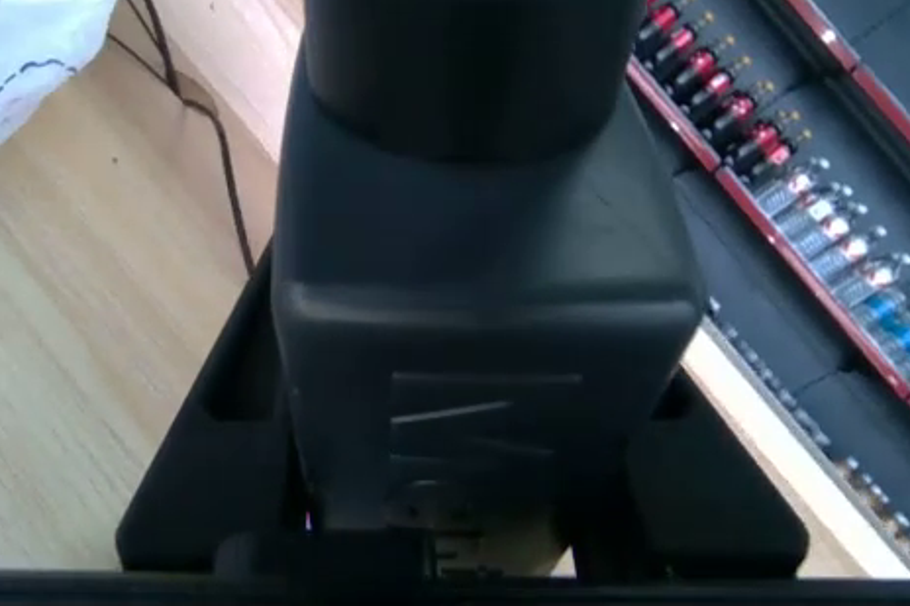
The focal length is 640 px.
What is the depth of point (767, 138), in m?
1.582
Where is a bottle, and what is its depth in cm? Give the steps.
Position in the image: (783, 191)
Endpoints: (760, 205), (829, 164)
Size in pixels = sqrt((829 - 760)^2 + (205 - 164)^2) = 80 px
Physical size: about 21.6 cm
Distance = focal length * physical size / size in pixels = 640 * 21.6 / 80 = 172.8 cm
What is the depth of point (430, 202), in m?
0.060
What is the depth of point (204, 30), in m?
0.490
